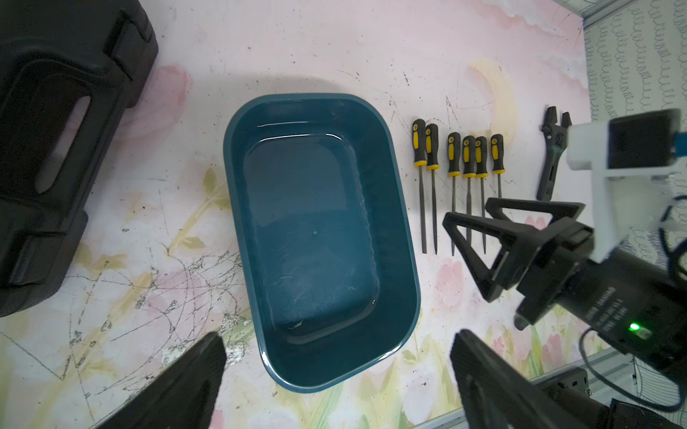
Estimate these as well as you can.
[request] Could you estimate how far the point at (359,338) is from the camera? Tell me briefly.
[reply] Its depth is about 25.5 cm.
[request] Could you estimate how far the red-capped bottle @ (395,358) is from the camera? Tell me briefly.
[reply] I can't answer that: there isn't a red-capped bottle in the photo.
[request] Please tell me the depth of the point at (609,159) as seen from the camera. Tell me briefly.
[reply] I'd say 15.7 cm.
